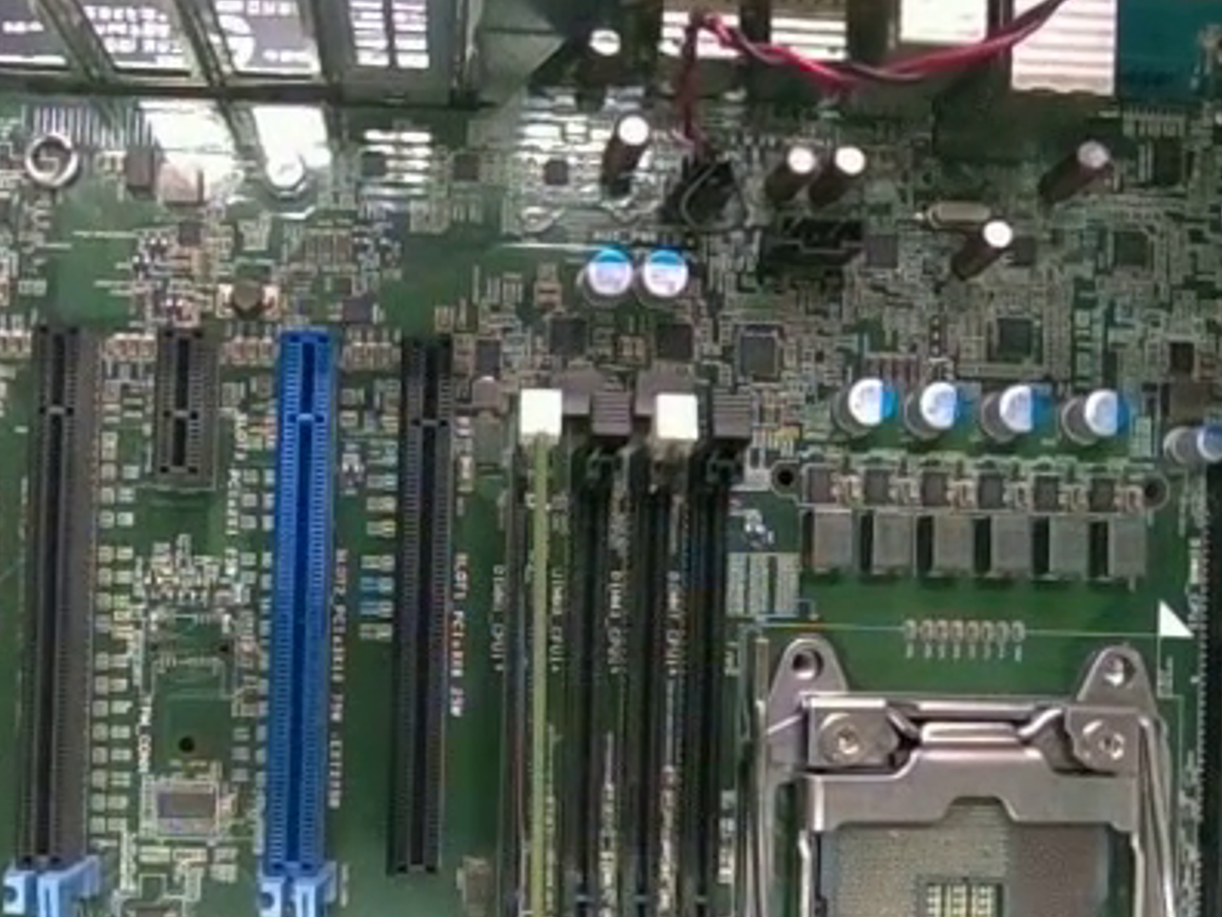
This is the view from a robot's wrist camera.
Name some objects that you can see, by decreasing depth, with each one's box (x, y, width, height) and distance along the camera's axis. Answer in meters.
- black memory slot: [389, 337, 68, 537]; 0.212 m
- black memory slot: [15, 327, 84, 541]; 0.211 m
- black expansion slot: [151, 327, 71, 164]; 0.210 m

